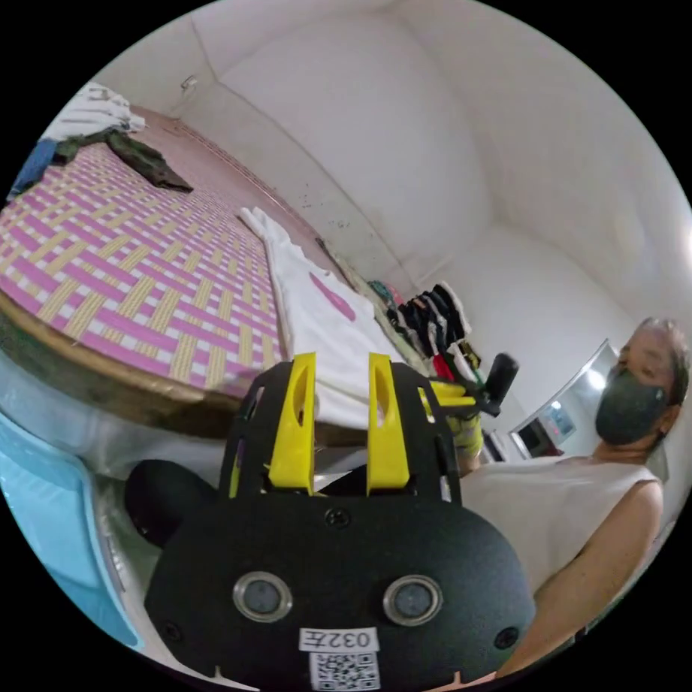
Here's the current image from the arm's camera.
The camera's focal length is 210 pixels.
- Who's farther from the camera here, pixel <309, 206> or pixel <385, 451>? Use a full sentence.
- From the camera's viewpoint, the farther of pixel <309, 206> and pixel <385, 451> is pixel <309, 206>.
- Who's farther from the camera here, pixel <426, 300> or pixel <517, 407>? Use a full sentence.
- From the camera's viewpoint, the farther of pixel <426, 300> and pixel <517, 407> is pixel <517, 407>.
- Who's farther from the camera here, pixel <538, 391> or pixel <300, 478>? Use a full sentence.
- From the camera's viewpoint, the farther of pixel <538, 391> and pixel <300, 478> is pixel <538, 391>.
- Measure pixel <309, 206> to pixel <517, 407>, straight line. Use a full sentence.
- The real-world distance between pixel <309, 206> and pixel <517, 407> is approximately 2.61 m.
